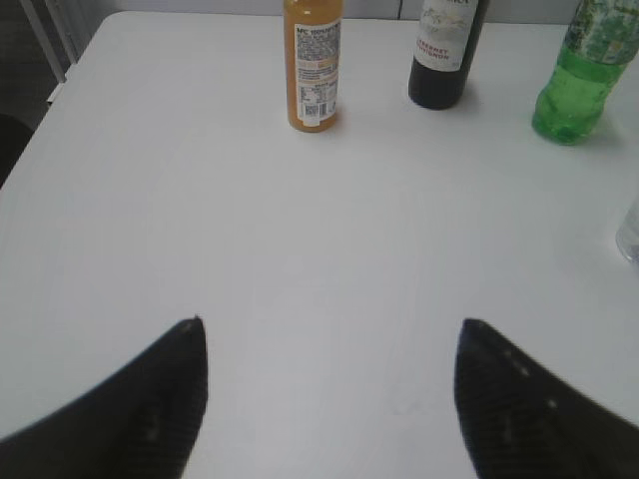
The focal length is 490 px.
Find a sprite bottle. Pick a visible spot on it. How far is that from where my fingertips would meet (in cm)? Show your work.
Where the fingertips would meet: at (331, 357), depth ≈ 12.0 cm
Sprite bottle: at (600, 45), depth ≈ 43.2 cm
Forward = object depth - fingertip depth = 43.2 - 12.0 = 31.2 cm
Right of the fingertips ≈ 24.1 cm
Down from the fingertips ≈ -19.0 cm
Total distance = √(forward² + right² + down²) = √(31.2² + 24.1² + (-19.0)²) = 43.8 cm
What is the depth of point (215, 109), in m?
0.533
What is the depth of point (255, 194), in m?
0.456
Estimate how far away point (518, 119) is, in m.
0.532
